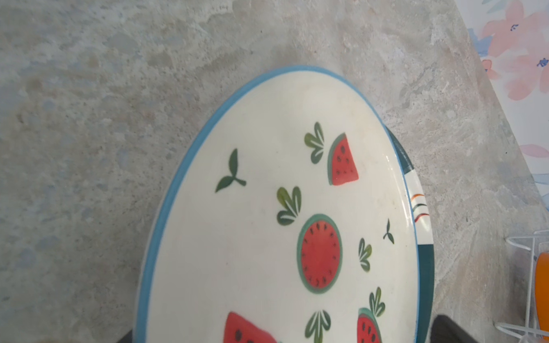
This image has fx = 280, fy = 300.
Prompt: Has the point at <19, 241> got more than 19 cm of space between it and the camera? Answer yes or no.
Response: no

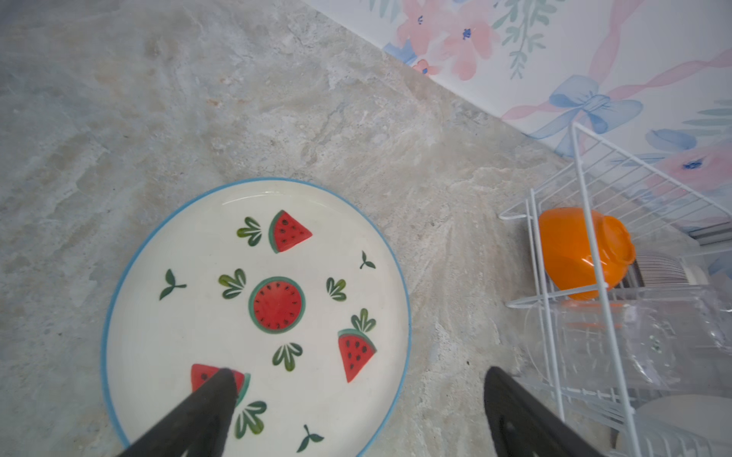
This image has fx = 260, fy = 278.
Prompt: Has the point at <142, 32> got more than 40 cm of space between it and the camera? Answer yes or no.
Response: no

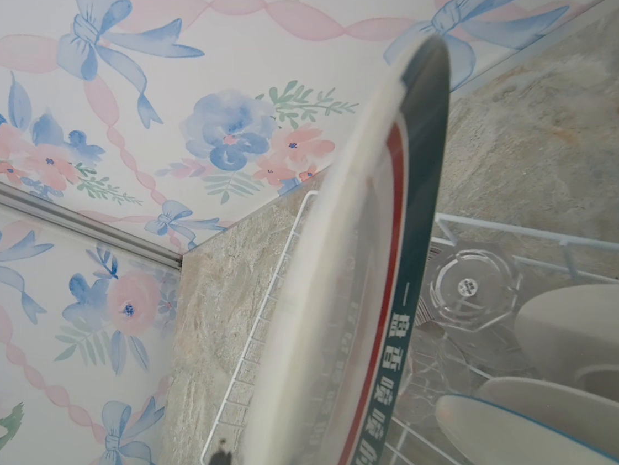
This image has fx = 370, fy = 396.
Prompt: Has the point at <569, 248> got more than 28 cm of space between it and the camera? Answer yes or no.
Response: yes

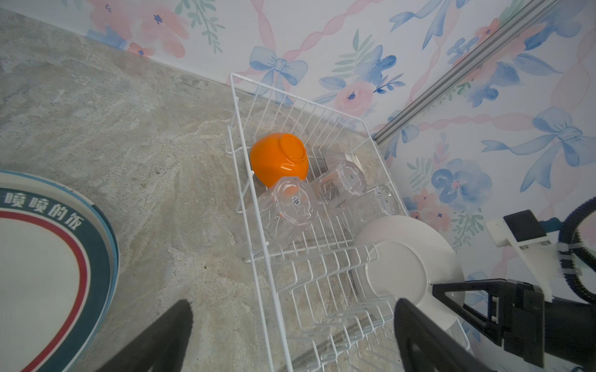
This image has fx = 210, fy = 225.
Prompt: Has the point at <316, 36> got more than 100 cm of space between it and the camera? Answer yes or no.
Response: no

